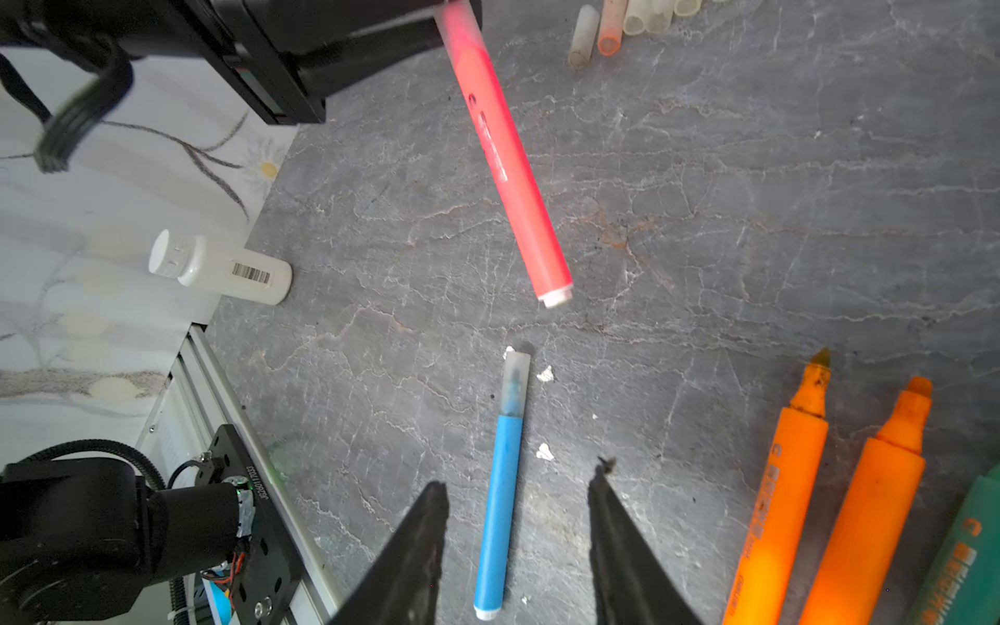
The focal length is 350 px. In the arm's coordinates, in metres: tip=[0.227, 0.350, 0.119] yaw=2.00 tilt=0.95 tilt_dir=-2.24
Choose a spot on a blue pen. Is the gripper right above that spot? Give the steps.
Blue pen: at (501, 514)
Where the gripper would land: (621, 469)
Gap right in the image ≈ -0.064 m
Gap up in the image ≈ -0.022 m
Image right, in the arm's axes = (cos(yaw), sin(yaw)) = (cos(2.00), sin(2.00)) = (-0.416, 0.909)
Image up, in the arm's axes = (-sin(yaw), cos(yaw)) = (-0.909, -0.416)
Move = gap right · image right + gap up · image up = -0.064 · (-0.416, 0.909) + (-0.022) · (-0.909, -0.416) = (0.047, -0.049) m
Target = tip + move = (0.227, 0.350) + (0.047, -0.049) = (0.274, 0.301) m
Length of the move = √(0.047² + (-0.049)²) = 0.068 m
Lined up (within 0.02 m)? 0.068 ≥ 0.02, so no
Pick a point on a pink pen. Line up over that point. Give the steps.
Pink pen: at (509, 162)
Where the gripper would land: (621, 469)
Gap right in the image ≈ -0.004 m
Gap up in the image ≈ 0.110 m
Image right, in the arm's axes = (cos(yaw), sin(yaw)) = (cos(2.00), sin(2.00)) = (-0.416, 0.909)
Image up, in the arm's axes = (-sin(yaw), cos(yaw)) = (-0.909, -0.416)
Move = gap right · image right + gap up · image up = -0.004 · (-0.416, 0.909) + 0.110 · (-0.909, -0.416) = (-0.098, -0.049) m
Target = tip + move = (0.227, 0.350) + (-0.098, -0.049) = (0.129, 0.301) m
Length of the move = √((-0.098)² + (-0.049)²) = 0.110 m
Lined up before the move (within 0.02 m)? 0.110 ≥ 0.02, so no
